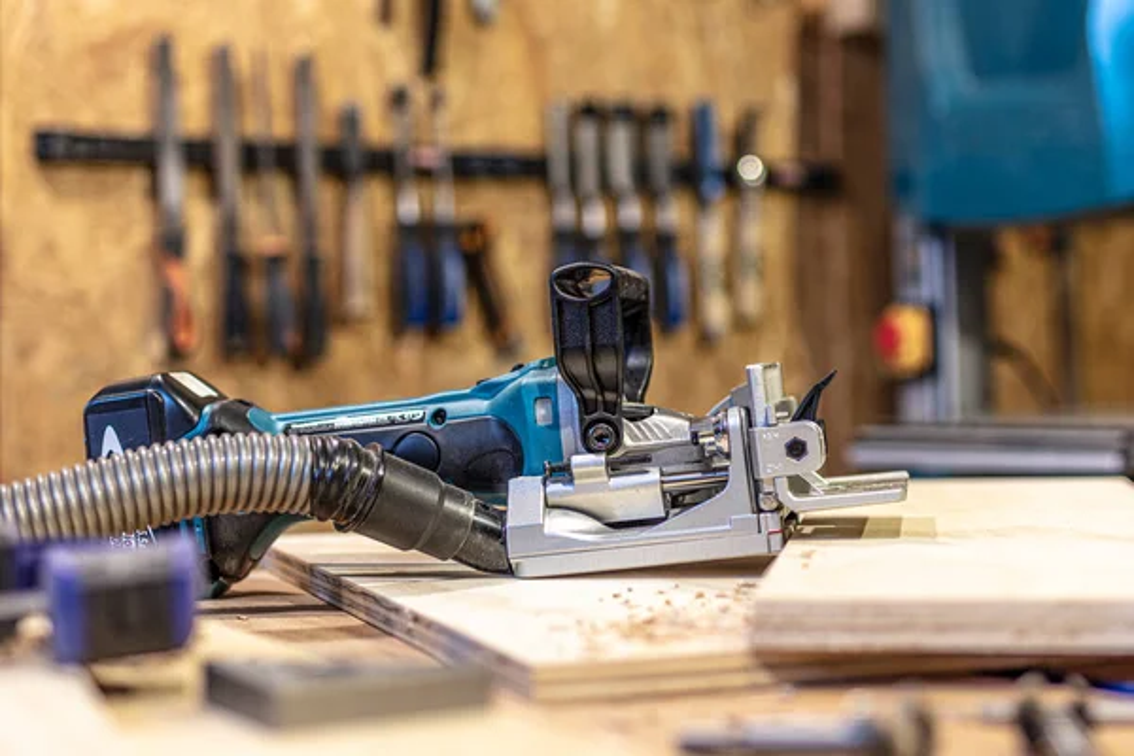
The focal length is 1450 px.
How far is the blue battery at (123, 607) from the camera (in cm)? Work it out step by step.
Endpoints: (44, 590), (201, 590)
Physical span ≈ 10.2 cm
Span in the image = 201 − 44 = 157 px
Depth = focal length × physical span ÷ span in the image = 1450 × 10.2 ÷ 157 = 94.2 cm
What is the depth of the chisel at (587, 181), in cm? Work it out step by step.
Endpoints: (585, 101), (592, 260)
Physical span ≈ 38.4 cm
Span in the image = √((592 − 585)² + (260 − 101)²) = 159 px
Depth = focal length × physical span ÷ span in the image = 1450 × 38.4 ÷ 159 = 350.2 cm
